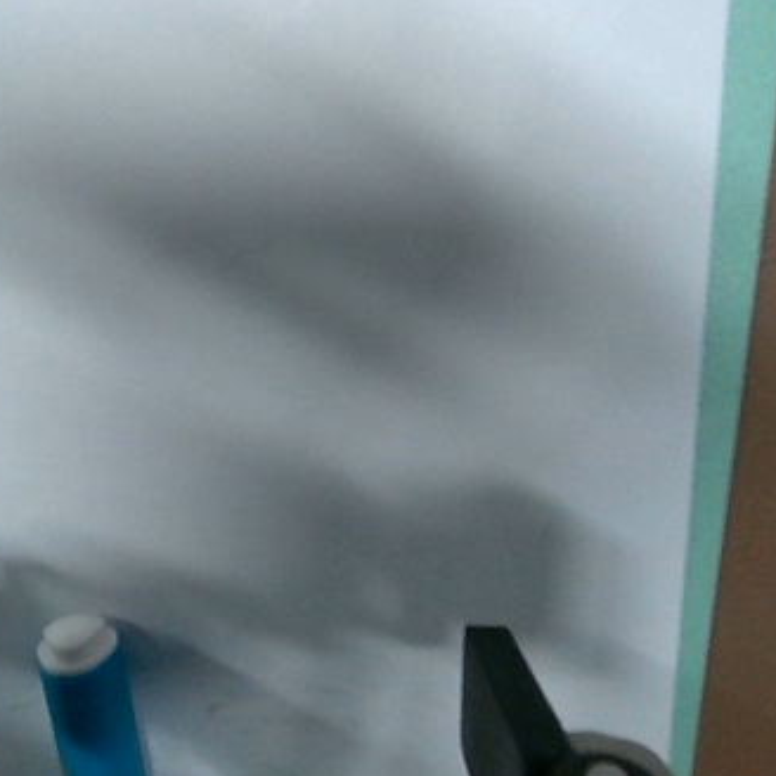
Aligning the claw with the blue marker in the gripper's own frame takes 24 mm left and 8 mm down.
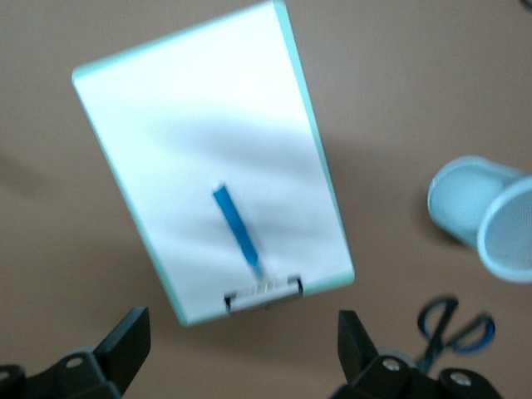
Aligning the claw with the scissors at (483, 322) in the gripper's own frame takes 282 mm right and 118 mm down.
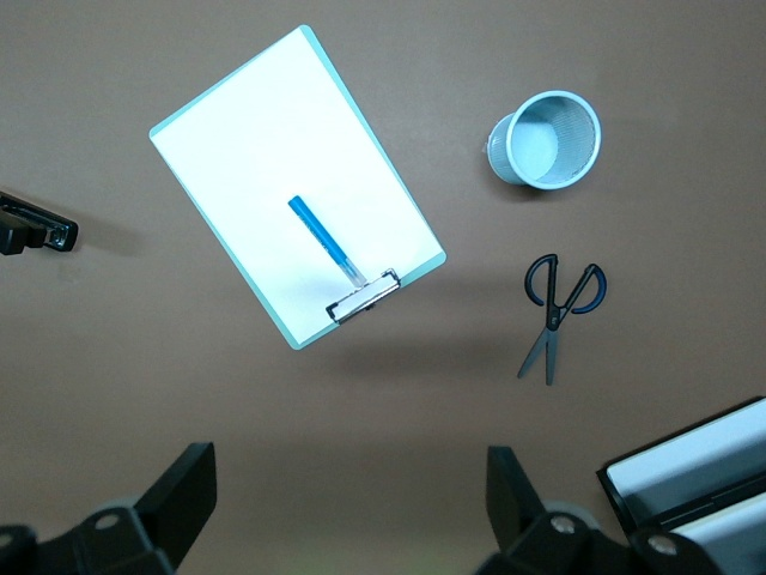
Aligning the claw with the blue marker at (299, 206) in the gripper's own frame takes 85 mm left and 111 mm up.
